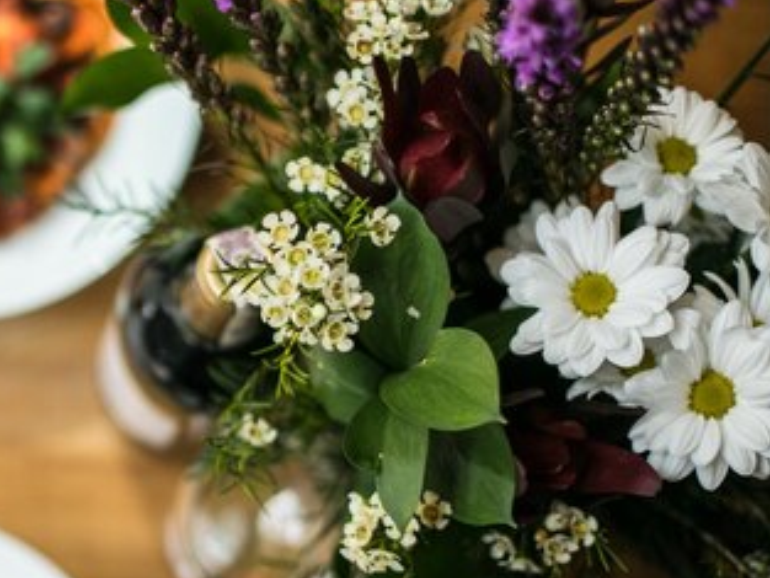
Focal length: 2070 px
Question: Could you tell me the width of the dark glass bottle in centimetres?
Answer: I'd put it at 6.7 cm.

